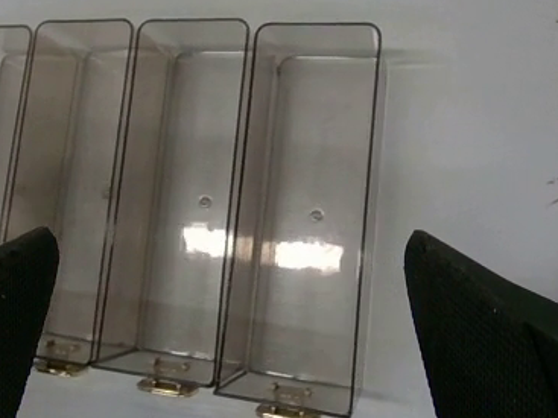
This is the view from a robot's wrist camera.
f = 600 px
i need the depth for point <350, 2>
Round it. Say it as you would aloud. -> forty-one centimetres
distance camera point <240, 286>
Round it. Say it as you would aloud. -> forty-two centimetres
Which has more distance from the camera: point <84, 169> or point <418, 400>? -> point <84, 169>
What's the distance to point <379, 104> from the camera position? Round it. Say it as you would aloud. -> forty centimetres
